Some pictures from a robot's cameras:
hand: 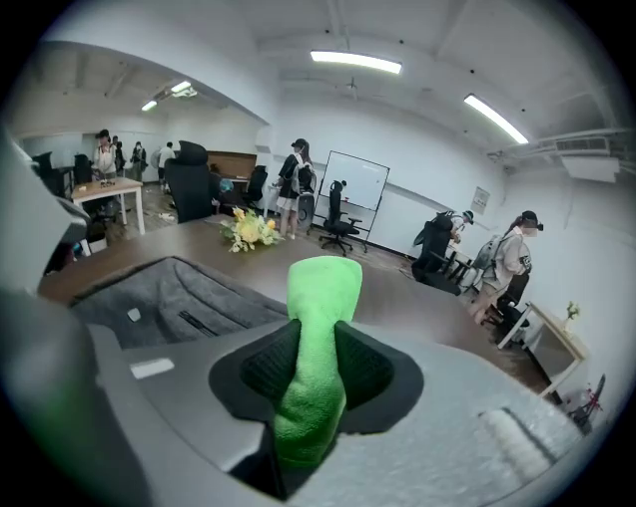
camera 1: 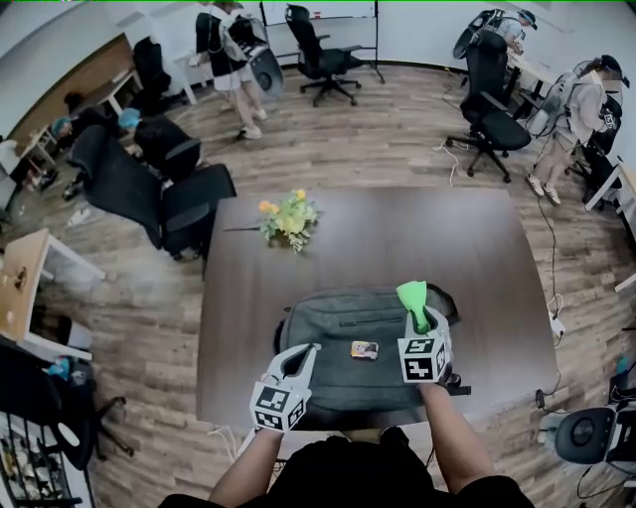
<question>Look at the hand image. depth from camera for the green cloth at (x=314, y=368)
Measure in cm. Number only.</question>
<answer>9</answer>
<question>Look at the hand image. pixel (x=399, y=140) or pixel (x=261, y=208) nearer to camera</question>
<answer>pixel (x=399, y=140)</answer>
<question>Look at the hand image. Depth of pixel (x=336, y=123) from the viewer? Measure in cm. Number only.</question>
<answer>251</answer>
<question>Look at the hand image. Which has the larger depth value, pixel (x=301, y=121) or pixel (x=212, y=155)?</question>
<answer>pixel (x=212, y=155)</answer>
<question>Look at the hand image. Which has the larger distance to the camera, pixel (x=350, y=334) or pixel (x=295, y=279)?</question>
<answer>pixel (x=295, y=279)</answer>
